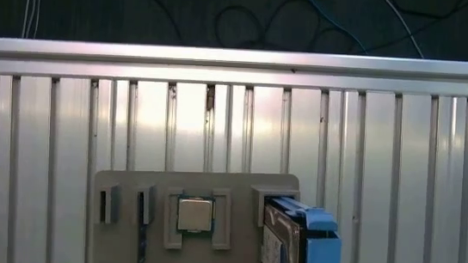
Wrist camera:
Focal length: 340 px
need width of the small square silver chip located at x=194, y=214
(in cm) 3.3 cm
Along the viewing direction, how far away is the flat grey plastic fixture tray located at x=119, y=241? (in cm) 34.4 cm
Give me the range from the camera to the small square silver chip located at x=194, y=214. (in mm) 333 mm
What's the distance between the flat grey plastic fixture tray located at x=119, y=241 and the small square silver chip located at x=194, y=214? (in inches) 3.3 in
